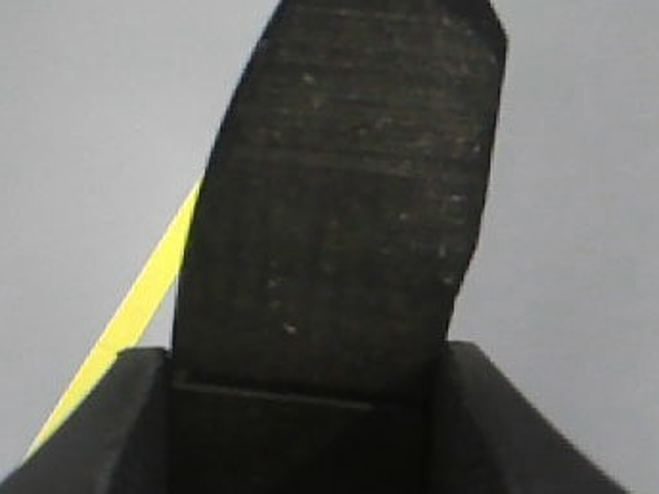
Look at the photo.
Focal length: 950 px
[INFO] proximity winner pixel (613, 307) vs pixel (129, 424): pixel (129, 424)
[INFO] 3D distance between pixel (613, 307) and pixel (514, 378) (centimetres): 20.9
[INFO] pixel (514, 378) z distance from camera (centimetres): 134.5
